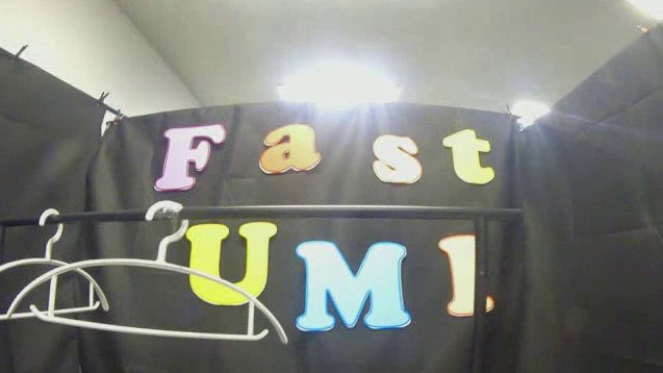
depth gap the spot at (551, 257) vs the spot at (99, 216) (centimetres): 52.9
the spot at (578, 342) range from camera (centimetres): 70.6
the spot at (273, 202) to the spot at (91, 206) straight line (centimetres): 75.1
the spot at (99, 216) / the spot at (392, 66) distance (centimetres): 287.8
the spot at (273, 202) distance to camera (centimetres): 118.0
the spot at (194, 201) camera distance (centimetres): 116.8
